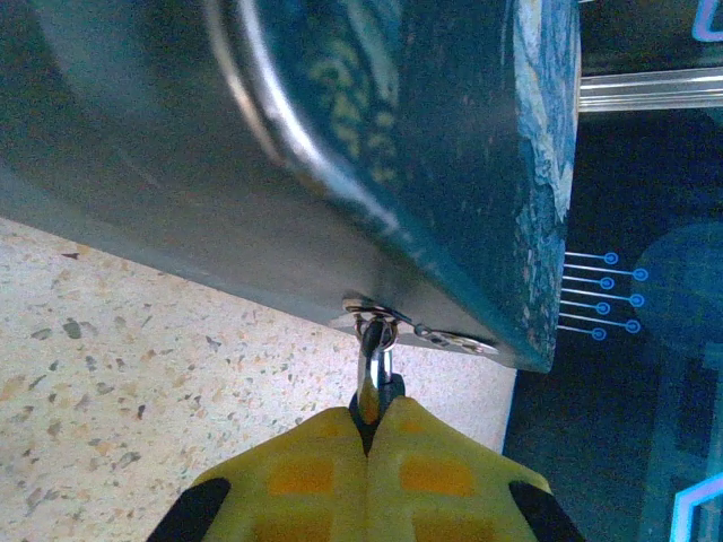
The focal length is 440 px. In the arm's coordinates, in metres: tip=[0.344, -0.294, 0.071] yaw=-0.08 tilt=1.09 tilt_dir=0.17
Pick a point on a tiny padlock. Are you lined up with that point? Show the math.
Tiny padlock: pixel (374, 367)
Going straight down, the gripper lands at: (181, 369)
Gap right in the image ≈ 0.000 m
Gap up in the image ≈ 0.016 m
Image right, in the arm's axes = (cos(yaw), sin(yaw)) = (cos(-0.08), sin(-0.08)) = (0.997, -0.080)
Image up, in the arm's axes = (-sin(yaw), cos(yaw)) = (0.080, 0.997)
Move = gap right × image right + gap up × image up = 0.000 × (0.997, -0.080) + 0.016 × (0.080, 0.997) = (0.001, 0.016) m
Target = tip + move = (0.344, -0.294) + (0.001, 0.016) = (0.345, -0.278) m
Length of the move = √(0.001² + 0.016²) = 0.016 m
Lined up (within 0.02 m)? 0.016 < 0.02, so yes
